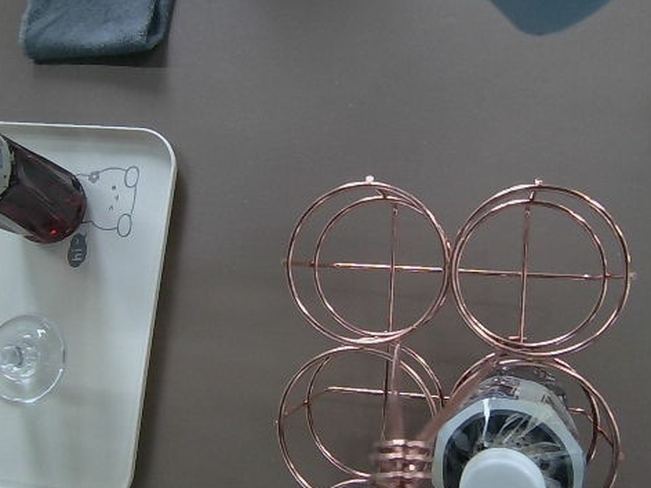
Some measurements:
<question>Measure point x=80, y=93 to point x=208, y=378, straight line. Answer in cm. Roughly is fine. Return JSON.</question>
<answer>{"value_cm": 27}</answer>
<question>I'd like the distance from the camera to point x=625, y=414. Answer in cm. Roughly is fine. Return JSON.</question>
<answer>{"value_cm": 44}</answer>
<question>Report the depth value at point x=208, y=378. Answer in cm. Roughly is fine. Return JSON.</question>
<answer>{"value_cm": 49}</answer>
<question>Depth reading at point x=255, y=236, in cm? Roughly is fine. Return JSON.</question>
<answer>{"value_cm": 51}</answer>
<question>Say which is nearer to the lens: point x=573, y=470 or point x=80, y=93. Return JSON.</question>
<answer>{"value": "point x=573, y=470"}</answer>
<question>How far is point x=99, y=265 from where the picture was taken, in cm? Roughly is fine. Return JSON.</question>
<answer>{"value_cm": 52}</answer>
